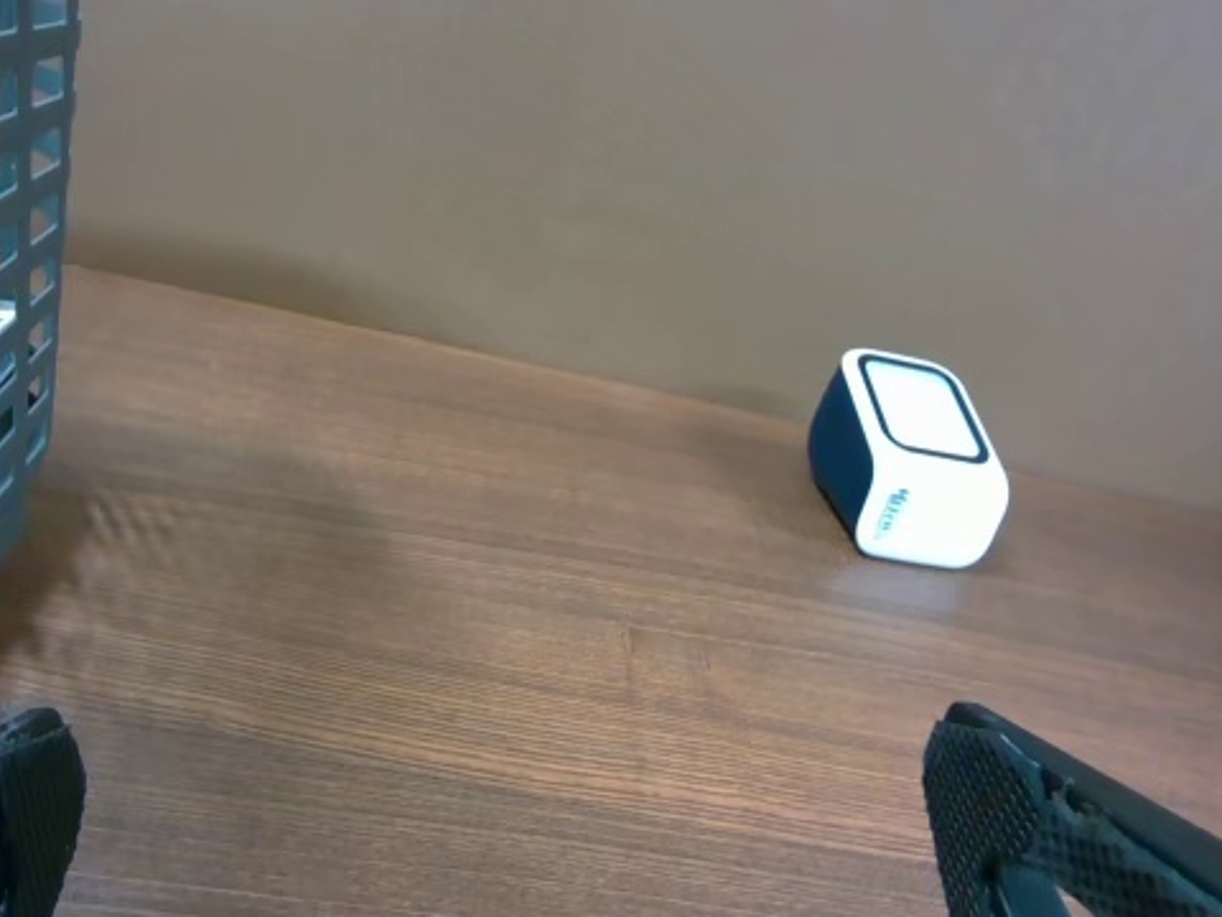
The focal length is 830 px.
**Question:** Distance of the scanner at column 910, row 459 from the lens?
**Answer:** 47.5 cm

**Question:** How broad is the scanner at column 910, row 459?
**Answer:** 11.9 cm

